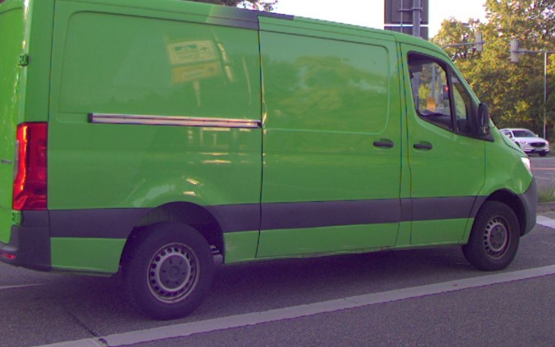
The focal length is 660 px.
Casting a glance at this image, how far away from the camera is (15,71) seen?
4.34 metres

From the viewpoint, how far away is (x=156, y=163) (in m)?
4.80

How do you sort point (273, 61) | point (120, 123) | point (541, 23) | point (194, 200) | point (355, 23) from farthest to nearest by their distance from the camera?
point (541, 23) > point (355, 23) > point (273, 61) > point (194, 200) > point (120, 123)

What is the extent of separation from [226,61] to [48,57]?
140cm

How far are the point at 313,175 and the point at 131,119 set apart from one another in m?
1.67

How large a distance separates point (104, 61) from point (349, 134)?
7.47 feet

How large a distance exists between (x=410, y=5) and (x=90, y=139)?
95.9ft

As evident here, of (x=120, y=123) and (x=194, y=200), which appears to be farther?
(x=194, y=200)

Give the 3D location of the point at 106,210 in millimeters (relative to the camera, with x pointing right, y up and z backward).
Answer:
(-1200, -249, -4615)

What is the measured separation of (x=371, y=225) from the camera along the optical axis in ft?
19.9

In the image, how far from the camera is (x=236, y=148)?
17.1 feet

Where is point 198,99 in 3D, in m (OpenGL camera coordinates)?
(-0.61, 0.54, -5.02)

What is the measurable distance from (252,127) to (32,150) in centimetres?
172

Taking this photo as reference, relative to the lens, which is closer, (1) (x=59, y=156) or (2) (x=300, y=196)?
(1) (x=59, y=156)

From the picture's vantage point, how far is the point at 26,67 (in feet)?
14.2

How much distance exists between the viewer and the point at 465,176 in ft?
22.1

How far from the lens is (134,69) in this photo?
4.73 meters

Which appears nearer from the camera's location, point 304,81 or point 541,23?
point 304,81

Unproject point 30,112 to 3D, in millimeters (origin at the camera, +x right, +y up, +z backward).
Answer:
(-1631, 386, -4283)

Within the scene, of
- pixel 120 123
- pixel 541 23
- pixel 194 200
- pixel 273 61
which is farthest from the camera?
pixel 541 23

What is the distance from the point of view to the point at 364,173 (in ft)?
19.6

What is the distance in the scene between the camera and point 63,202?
14.7ft

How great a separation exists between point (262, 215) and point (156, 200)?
0.85 meters
